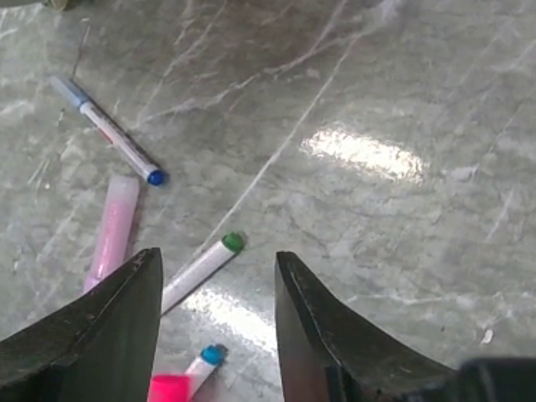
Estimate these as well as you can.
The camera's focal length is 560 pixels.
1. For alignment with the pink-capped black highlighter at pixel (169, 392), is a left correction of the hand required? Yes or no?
yes
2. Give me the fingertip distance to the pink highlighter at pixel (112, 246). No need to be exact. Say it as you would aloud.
twenty-five centimetres
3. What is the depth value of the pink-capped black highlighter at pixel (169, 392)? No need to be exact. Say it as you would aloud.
thirty-three centimetres
